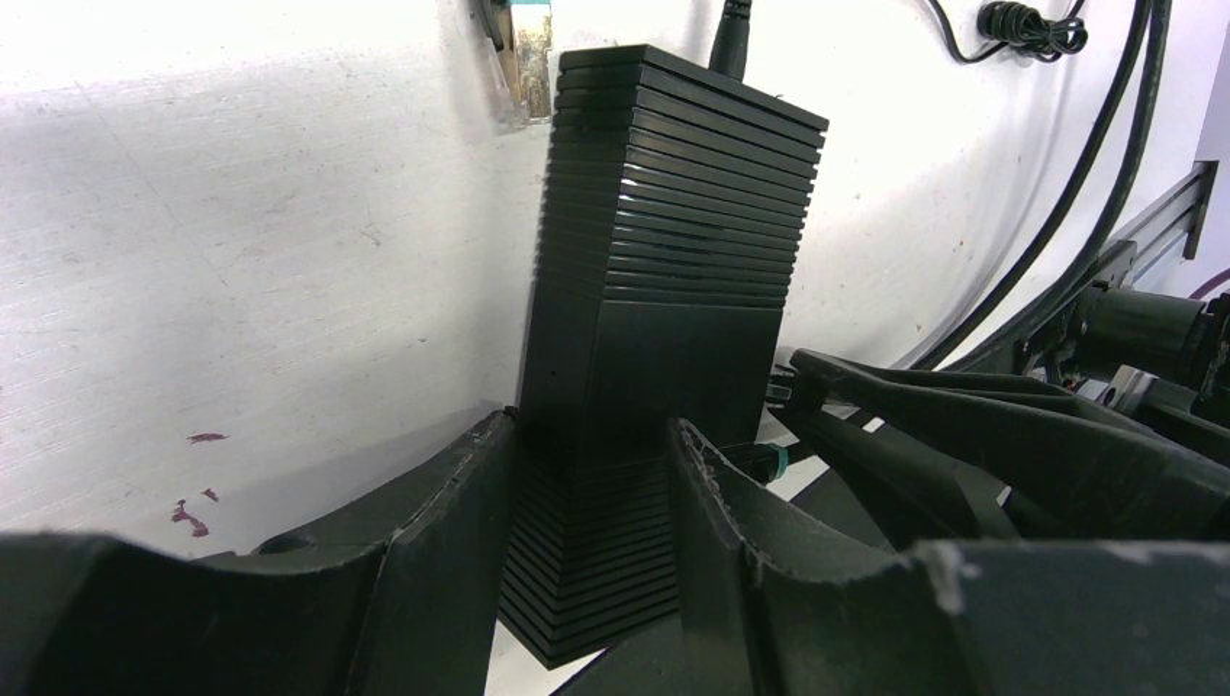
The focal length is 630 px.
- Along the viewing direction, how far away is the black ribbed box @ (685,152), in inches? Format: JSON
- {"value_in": 5.2}
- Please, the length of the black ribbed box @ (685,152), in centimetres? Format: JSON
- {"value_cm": 13.5}
